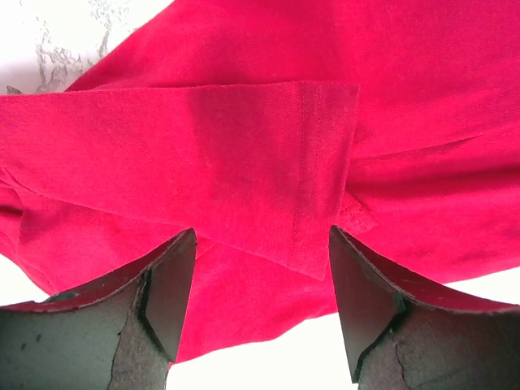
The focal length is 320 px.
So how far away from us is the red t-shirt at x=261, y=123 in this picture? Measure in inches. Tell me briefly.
The depth is 5.5 in.

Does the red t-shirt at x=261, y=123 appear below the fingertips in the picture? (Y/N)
N.

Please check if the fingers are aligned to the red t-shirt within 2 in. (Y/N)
Y

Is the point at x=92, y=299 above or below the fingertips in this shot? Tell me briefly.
In the shot, the point at x=92, y=299 is below the fingertips.

